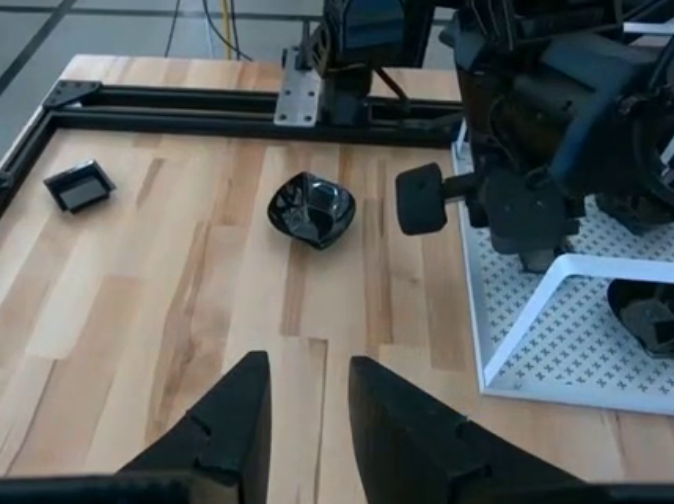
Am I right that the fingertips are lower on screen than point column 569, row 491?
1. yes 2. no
2
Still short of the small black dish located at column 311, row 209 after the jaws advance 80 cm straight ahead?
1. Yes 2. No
2
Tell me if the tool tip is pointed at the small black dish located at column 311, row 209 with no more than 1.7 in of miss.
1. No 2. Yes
1
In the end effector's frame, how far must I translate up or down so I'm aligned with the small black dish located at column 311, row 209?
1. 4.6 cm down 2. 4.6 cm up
1
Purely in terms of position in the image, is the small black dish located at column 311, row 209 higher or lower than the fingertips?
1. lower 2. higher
2
